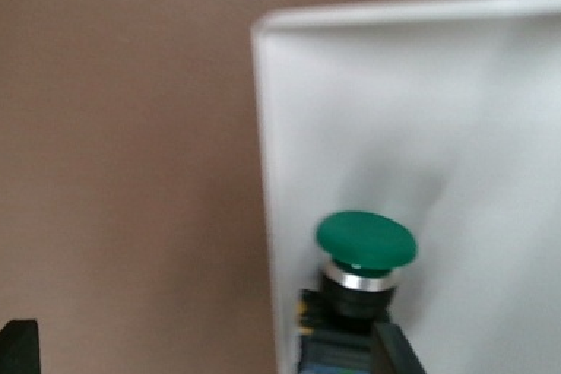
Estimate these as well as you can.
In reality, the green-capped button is thirty-five millimetres wide.
